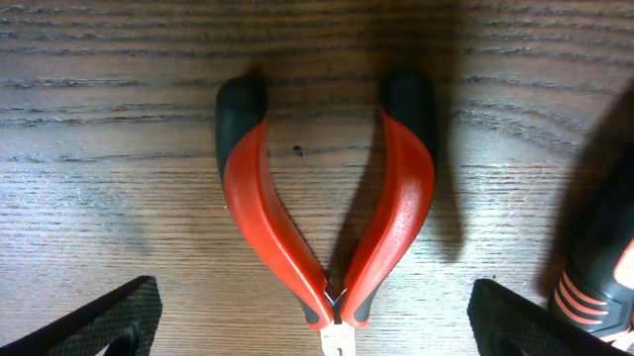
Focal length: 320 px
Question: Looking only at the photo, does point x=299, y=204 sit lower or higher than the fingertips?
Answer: Point x=299, y=204 is higher in the photo.

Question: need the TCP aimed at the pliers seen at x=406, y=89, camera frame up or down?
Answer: Up from the camera's view.

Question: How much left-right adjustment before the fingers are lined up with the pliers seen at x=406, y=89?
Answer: Should be 18 millimetres to the right.

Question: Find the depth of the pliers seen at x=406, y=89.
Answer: It's roughly 63 millimetres from the lens.

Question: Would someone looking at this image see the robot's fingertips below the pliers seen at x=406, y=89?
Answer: Yes.

